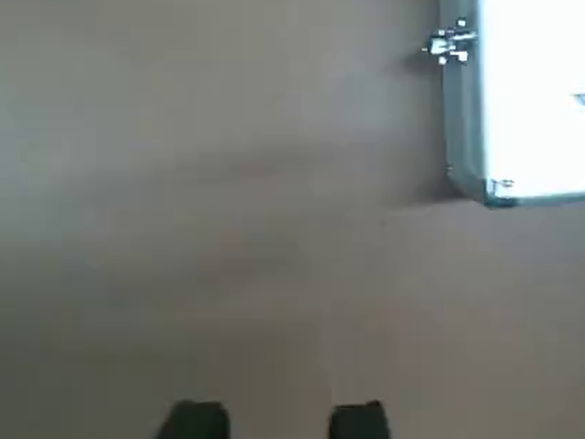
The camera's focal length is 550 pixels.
Range to the point at (326, 345), in millimeters? No need to be exact.
It's roughly 589 mm from the lens.
Where along the depth axis is the point at (450, 234), counting from the camera, in millimeters? No need to be exact.
Looks like 551 mm.
How far is the point at (193, 42) from me, looking through this camera, in millimeters? No need to be exact.
Looks like 544 mm.
Of the point at (535, 197) and the point at (242, 220), which lies nearer to the camera?
The point at (535, 197).
